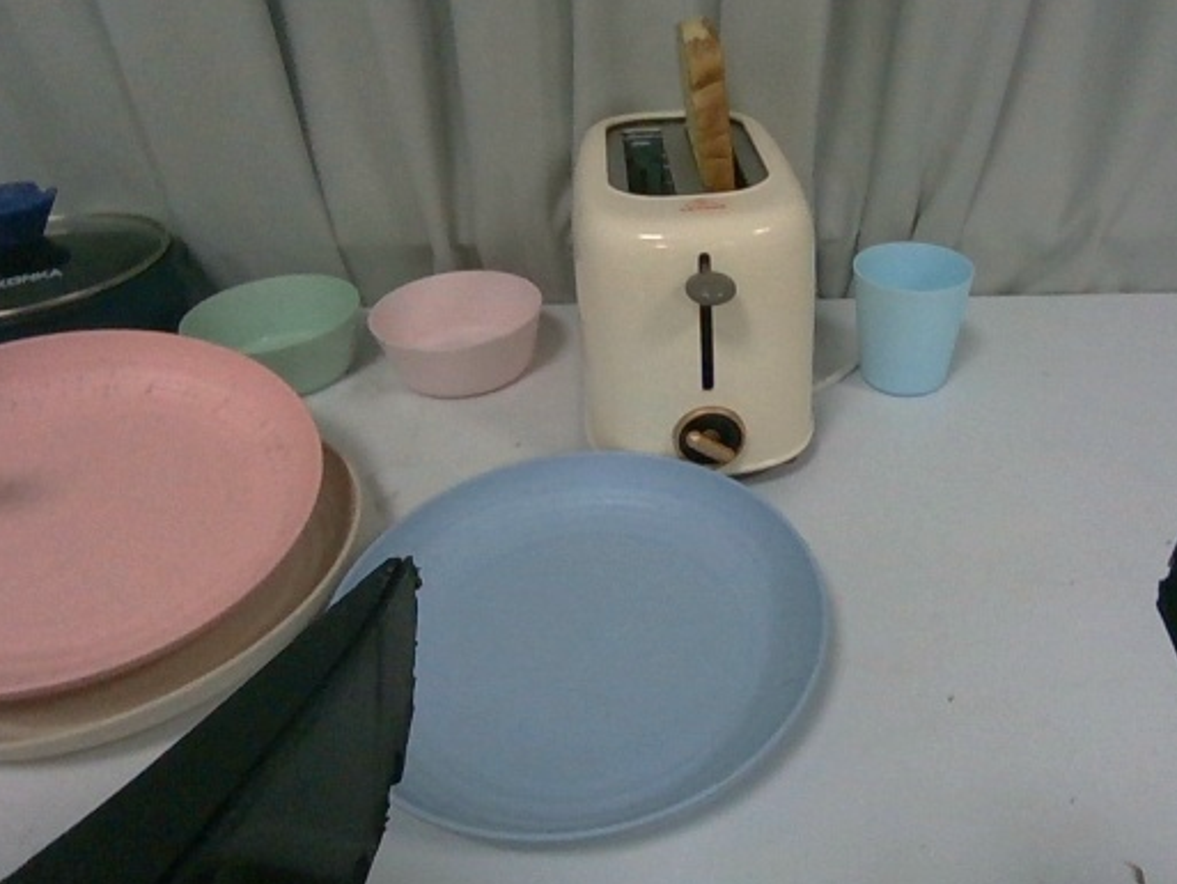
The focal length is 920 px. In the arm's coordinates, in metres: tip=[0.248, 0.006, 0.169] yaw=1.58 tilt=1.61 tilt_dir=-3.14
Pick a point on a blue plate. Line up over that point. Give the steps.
Blue plate: pixel (599, 634)
Spot straight below the gripper: below the picture
Offset right in the picture ≈ -0.052 m
Offset up in the picture ≈ 0.239 m
Picture right, in the arm's axes = (cos(yaw), sin(yaw)) = (cos(1.58), sin(1.58)) = (-0.009, 1.000)
Picture up, in the arm's axes = (-sin(yaw), cos(yaw)) = (-1.000, -0.009)
Move = offset right × picture right + offset up × picture up = -0.052 × (-0.009, 1.000) + 0.239 × (-1.000, -0.009) = (-0.239, -0.054) m
New position = tip + move = (0.248, 0.006) + (-0.239, -0.054) = (0.009, -0.048) m
Distance to move = √((-0.239)² + (-0.054)²) = 0.245 m
Lined up to begin with (within 0.02 m)? 0.245 ≥ 0.02, so no
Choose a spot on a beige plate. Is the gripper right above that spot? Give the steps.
Beige plate: pixel (223, 657)
Spot straight below the gripper: below the picture
Offset right in the picture ≈ -0.219 m
Offset up in the picture ≈ 0.220 m
Picture right, in the arm's axes = (cos(yaw), sin(yaw)) = (cos(1.58), sin(1.58)) = (-0.009, 1.000)
Picture up, in the arm's axes = (-sin(yaw), cos(yaw)) = (-1.000, -0.009)
Move = offset right × picture right + offset up × picture up = -0.219 × (-0.009, 1.000) + 0.220 × (-1.000, -0.009) = (-0.218, -0.221) m
New position = tip + move = (0.248, 0.006) + (-0.218, -0.221) = (0.030, -0.215) m
Distance to move = √((-0.218)² + (-0.221)²) = 0.310 m
Lined up (within 0.02 m)? 0.310 ≥ 0.02, so no
